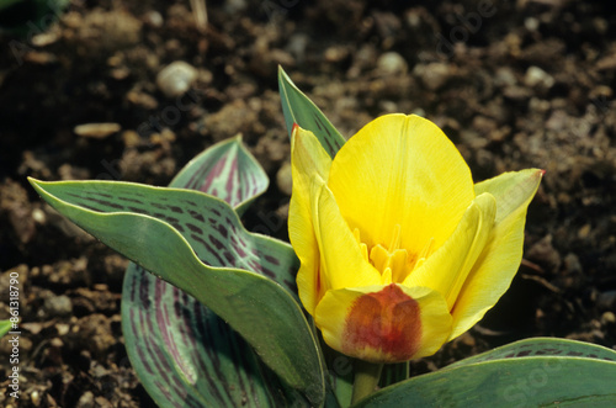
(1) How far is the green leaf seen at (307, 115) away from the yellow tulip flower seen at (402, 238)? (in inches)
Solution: 1.8 inches.
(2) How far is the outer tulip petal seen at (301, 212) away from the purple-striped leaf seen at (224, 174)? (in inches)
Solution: 3.7 inches.
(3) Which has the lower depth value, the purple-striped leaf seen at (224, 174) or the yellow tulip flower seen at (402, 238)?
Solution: The yellow tulip flower.
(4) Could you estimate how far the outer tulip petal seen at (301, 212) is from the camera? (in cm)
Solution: 24.8 centimeters.
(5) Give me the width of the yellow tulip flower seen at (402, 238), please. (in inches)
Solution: 2.2 inches.
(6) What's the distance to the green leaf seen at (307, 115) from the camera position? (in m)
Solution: 0.284 meters.
